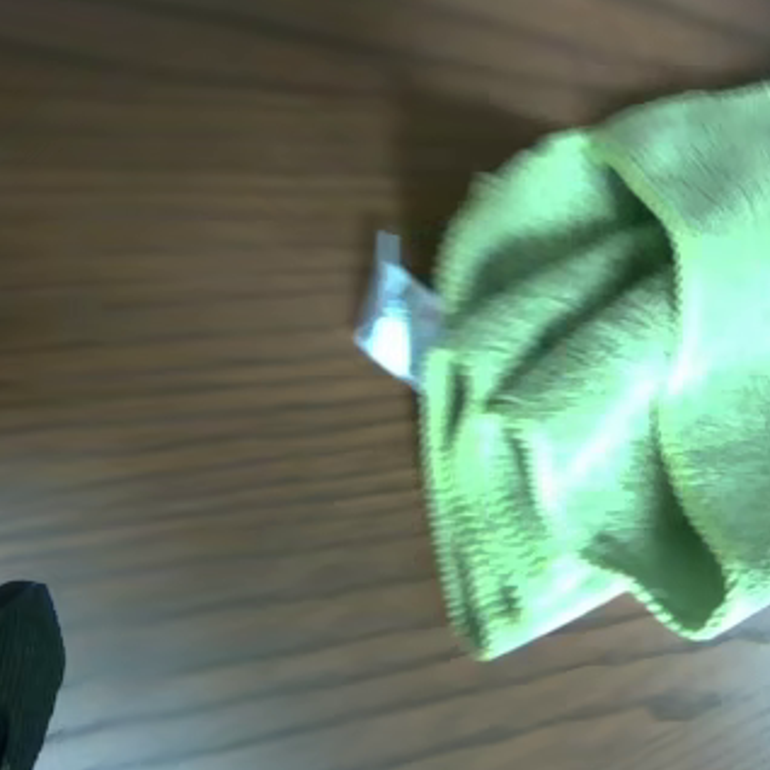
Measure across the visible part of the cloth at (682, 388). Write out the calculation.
Real span ≈ 13.0 cm
Edge pixels: (625, 112), (732, 627)
Apparent span = sqrt((732 - 625)^2 + (627 - 112)^2) = 526 px
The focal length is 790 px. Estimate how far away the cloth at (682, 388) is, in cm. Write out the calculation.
Distance from the camera = focal length * real span / apparent span = 790 * 13.0 / 526 = 19.5 cm
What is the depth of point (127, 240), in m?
0.166
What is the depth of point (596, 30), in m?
0.222
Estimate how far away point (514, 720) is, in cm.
21.6
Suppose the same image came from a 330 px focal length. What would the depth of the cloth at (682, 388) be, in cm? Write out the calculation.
Distance from the camera = focal length * real span / apparent span = 330 * 13.0 / 526 = 8.2 cm
